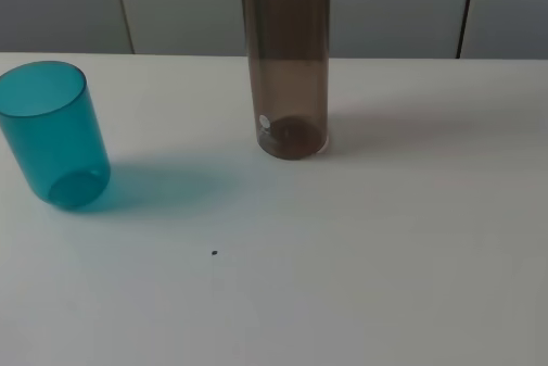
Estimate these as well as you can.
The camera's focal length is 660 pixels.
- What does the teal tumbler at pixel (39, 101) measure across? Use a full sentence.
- The physical width of the teal tumbler at pixel (39, 101) comes out to 65 mm.
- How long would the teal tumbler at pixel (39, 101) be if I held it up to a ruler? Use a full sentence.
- The longest measurement of the teal tumbler at pixel (39, 101) is around 115 mm.
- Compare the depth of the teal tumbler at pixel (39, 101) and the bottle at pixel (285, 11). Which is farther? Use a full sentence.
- In terms of distance to the camera, between the teal tumbler at pixel (39, 101) and the bottle at pixel (285, 11) the larger belongs to the teal tumbler.
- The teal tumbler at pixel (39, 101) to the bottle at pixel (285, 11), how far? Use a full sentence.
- Measured in 3D, the distance from the teal tumbler at pixel (39, 101) to the bottle at pixel (285, 11) is 219 mm.
